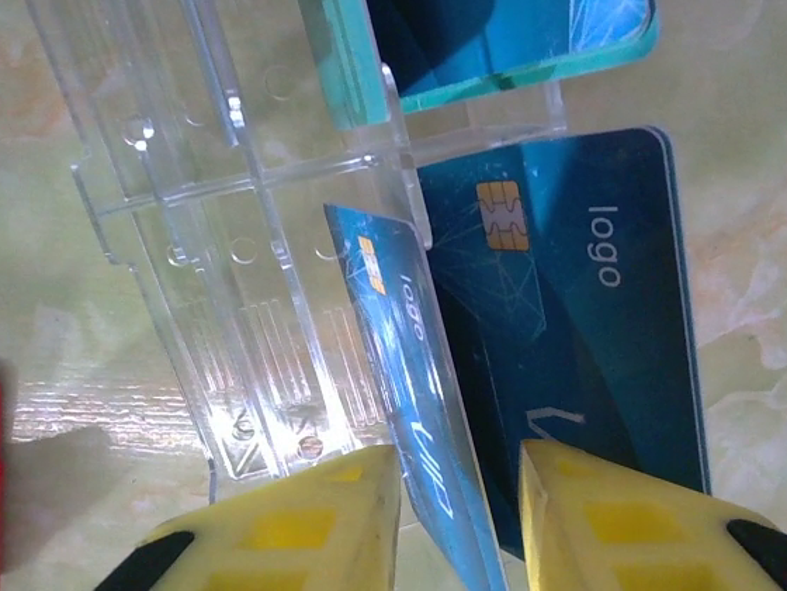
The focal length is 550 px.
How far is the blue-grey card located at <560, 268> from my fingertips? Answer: 40 mm
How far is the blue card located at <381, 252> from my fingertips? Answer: 39 mm
